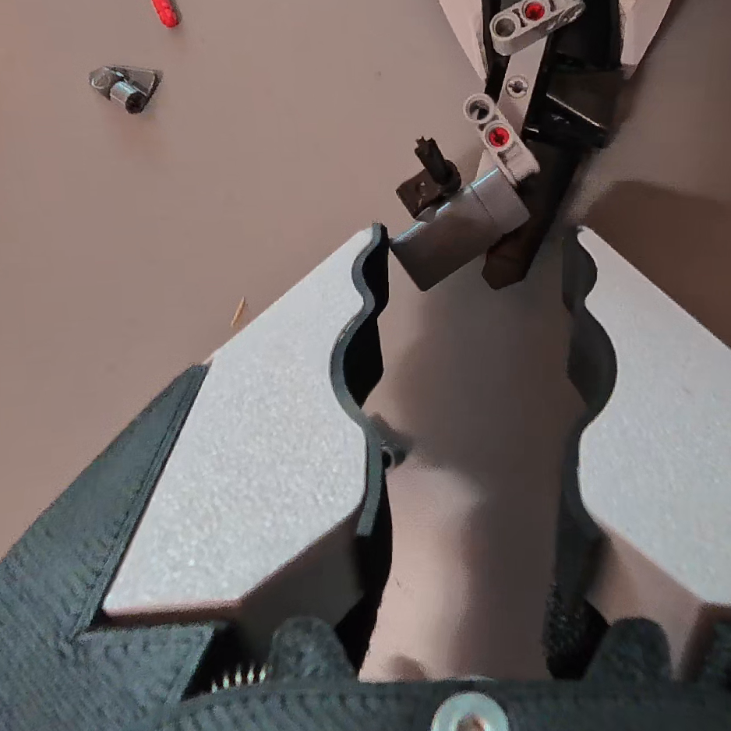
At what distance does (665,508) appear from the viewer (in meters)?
0.07

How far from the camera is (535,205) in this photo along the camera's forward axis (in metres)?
0.15

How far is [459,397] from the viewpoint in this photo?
173 mm

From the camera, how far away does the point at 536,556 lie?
0.17m

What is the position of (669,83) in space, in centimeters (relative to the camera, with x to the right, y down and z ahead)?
(8.2, -7.6, 14.8)

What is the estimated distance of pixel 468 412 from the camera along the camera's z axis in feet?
0.56

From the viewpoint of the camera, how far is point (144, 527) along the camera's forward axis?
77 mm

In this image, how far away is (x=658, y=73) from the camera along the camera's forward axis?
0.15 m

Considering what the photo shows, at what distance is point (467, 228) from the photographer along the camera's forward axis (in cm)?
14.3

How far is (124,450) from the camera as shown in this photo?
88 millimetres

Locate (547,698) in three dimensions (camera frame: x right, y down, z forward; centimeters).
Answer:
(1.6, 2.7, 5.3)
